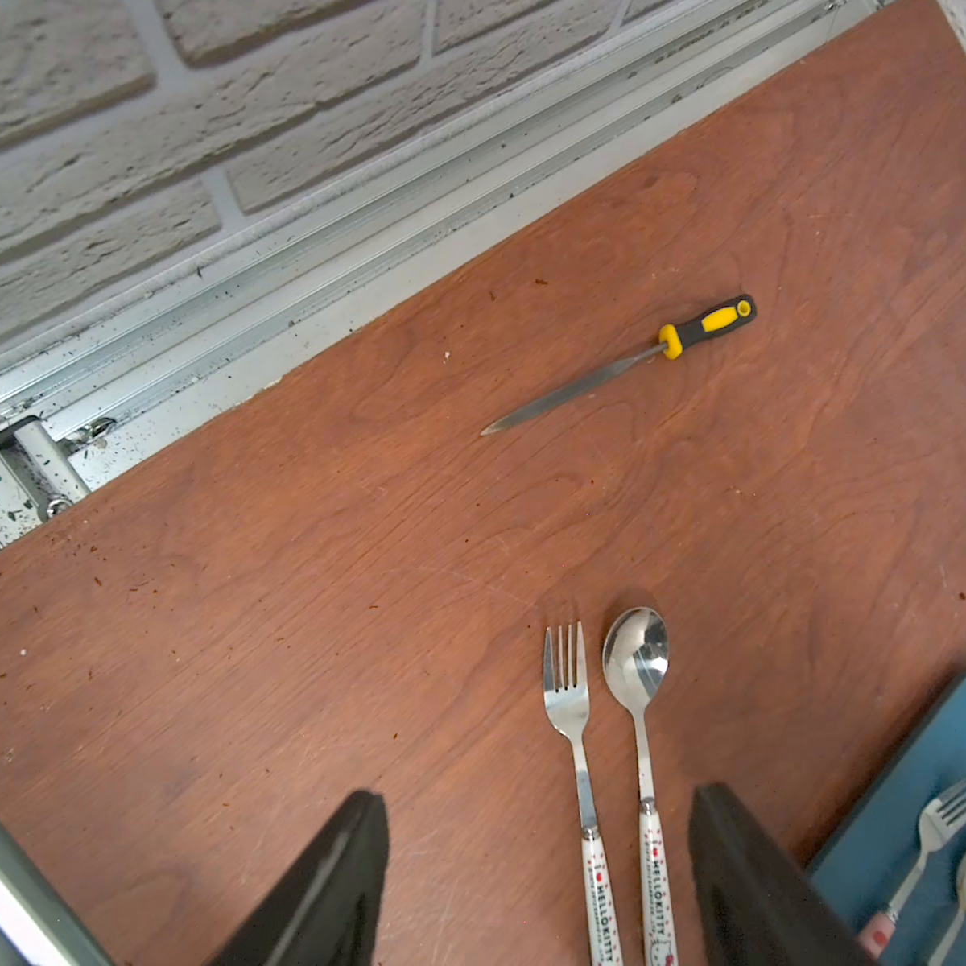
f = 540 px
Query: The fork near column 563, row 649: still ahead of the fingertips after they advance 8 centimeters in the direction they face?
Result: yep
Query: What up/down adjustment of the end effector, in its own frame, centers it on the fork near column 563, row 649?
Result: down: 10.5 centimeters
